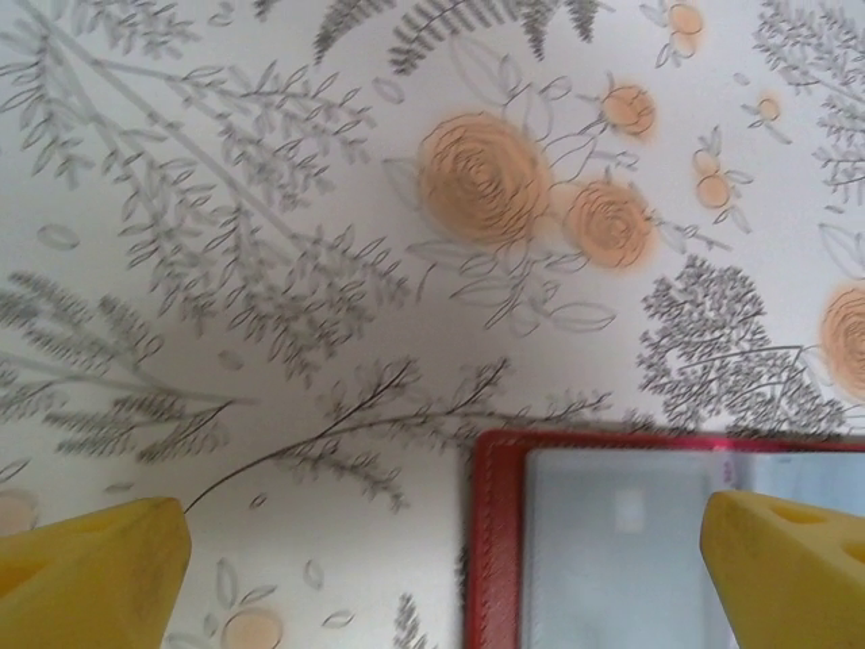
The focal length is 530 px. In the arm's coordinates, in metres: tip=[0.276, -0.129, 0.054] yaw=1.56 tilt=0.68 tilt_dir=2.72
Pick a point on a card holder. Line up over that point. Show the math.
Card holder: pixel (498, 541)
Where the gripper would land: (397, 487)
Offset right in the picture: about 0.027 m
Offset up in the picture: about -0.016 m
Picture right, in the arm's axes = (cos(yaw), sin(yaw)) = (cos(1.56), sin(1.56)) = (0.011, 1.000)
Picture up, in the arm's axes = (-sin(yaw), cos(yaw)) = (-1.000, 0.011)
Move = offset right * picture right + offset up * picture up = 0.027 * (0.011, 1.000) + (-0.016) * (-1.000, 0.011) = (0.016, 0.027) m
New position = tip + move = (0.276, -0.129) + (0.016, 0.027) = (0.292, -0.102) m
Length of the move = sqrt(0.016^2 + 0.027^2) = 0.031 m
Lined up before moving (within 0.02 m)? 0.031 >= 0.02, so no
